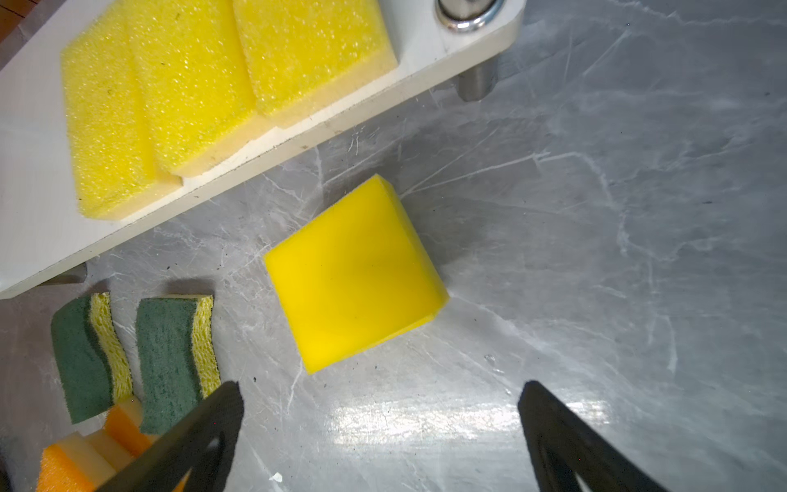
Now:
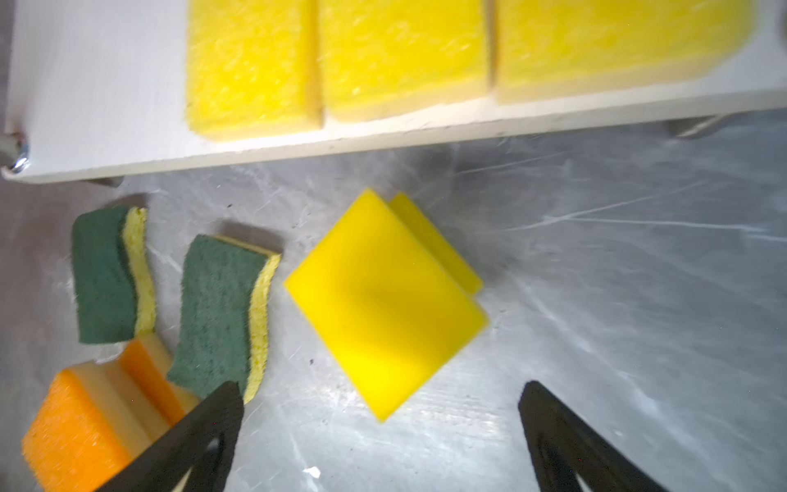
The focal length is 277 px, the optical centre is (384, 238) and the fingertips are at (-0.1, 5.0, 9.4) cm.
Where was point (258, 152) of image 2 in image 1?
[148, 217]
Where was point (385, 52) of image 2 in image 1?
[188, 119]
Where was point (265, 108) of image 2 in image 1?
[127, 184]
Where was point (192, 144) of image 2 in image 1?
[103, 227]
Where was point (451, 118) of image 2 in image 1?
[260, 148]
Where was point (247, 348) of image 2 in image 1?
[195, 382]
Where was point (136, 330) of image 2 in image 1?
[115, 397]
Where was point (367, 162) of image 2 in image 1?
[259, 197]
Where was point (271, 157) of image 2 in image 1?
[164, 218]
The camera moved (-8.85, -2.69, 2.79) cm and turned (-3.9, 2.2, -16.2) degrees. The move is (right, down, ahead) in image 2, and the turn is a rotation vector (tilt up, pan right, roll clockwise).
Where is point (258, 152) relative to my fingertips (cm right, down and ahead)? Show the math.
In image 1: (148, 217)
Lens distortion: small
Corrected for the turn = (148, 217) rotated by (3.9, -2.2, 16.2) degrees = (144, 127)
Shift in x = 144 - 258 = -114 px
Pixels from centre = 144 - 384 = -240 px
Depth = (focal length * move right - pixels from centre * move ahead) / shift = (277 * (-8.85) - (-240) * 2.79) / (-114) = (-2451.45 - (-669.6)) / (-114) = -1781.85 / (-114) = 15.6 cm
Right of the camera ~ -7.1 cm
Down from the camera ~ -4.5 cm
Offset = (right, down, depth) - fingertips = (-7.1, -4.5, 15.6) - (-0.1, 5.0, 9.4) = (-7.0, -9.5, 6.2) cm
Between the fingers? no
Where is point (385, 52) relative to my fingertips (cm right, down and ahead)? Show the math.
In image 1: (188, 119)
Lens distortion: small
Corrected for the turn = (188, 119) rotated by (3.9, -2.2, 16.2) degrees = (210, 37)
Shift in x = 210 - 385 = -175 px
Pixels from centre = 210 - 384 = -174 px
Depth = (focal length * move right - pixels from centre * move ahead) / shift = (277 * (-8.85) - (-174) * 2.79) / (-175) = (-2451.45 - (-485.46)) / (-175) = -1965.99 / (-175) = 11.2 cm
Right of the camera ~ 0.1 cm
Down from the camera ~ -7.0 cm
Offset = (right, down, depth) - fingertips = (0.1, -7.0, 11.2) - (-0.1, 5.0, 9.4) = (0.2, -12.0, 1.8) cm
Between the fingers? no
